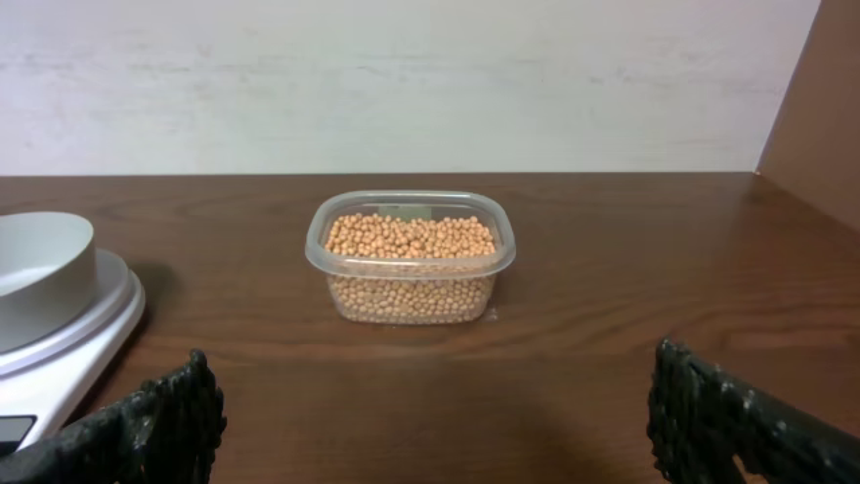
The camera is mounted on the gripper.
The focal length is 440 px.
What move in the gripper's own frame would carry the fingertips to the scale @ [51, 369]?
left 24.2 cm, down 12.0 cm, forward 14.5 cm
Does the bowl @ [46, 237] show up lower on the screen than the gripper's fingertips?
no
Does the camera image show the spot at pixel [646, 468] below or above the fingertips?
below
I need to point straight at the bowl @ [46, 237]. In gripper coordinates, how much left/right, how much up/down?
left 28.9 cm, down 6.3 cm
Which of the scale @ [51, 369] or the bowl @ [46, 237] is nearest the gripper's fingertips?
scale
